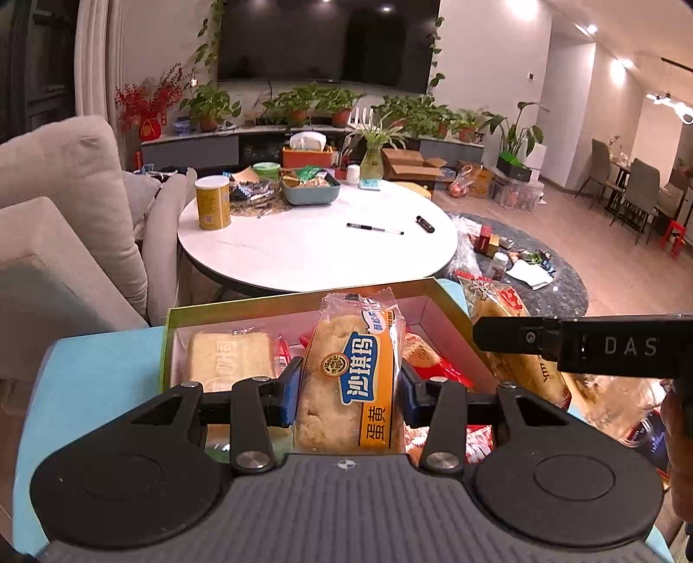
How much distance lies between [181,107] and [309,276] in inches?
74.01

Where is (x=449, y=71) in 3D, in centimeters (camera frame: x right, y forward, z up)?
(85.2, 212.2, 179.2)

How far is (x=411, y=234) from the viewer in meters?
0.806

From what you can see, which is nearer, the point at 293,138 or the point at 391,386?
the point at 391,386

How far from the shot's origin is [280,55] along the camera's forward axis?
5.697ft

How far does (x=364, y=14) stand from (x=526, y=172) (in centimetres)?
172.9

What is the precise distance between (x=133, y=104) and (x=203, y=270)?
182.5 centimetres

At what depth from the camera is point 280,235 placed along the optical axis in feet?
2.385

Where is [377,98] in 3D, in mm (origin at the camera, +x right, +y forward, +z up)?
(240, 2132, 1441)

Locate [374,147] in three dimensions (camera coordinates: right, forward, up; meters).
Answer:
(0.098, 1.032, 0.485)

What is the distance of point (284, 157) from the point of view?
1033mm

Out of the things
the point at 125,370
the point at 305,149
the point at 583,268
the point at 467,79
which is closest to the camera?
the point at 125,370

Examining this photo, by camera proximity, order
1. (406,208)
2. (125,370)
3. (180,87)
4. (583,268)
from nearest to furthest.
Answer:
(125,370) → (406,208) → (180,87) → (583,268)

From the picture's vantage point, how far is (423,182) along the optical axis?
6.968ft

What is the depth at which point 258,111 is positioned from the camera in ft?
6.392

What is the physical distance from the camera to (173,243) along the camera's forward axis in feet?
2.135

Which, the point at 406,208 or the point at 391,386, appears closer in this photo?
the point at 391,386

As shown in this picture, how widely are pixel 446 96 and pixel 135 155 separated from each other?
2.414 metres

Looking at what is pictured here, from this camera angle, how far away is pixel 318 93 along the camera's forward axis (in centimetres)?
190.5

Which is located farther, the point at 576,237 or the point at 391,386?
the point at 576,237

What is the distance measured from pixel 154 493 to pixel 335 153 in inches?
45.46

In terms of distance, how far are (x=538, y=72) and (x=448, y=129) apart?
4.679 ft

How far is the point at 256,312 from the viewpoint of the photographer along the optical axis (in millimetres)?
290
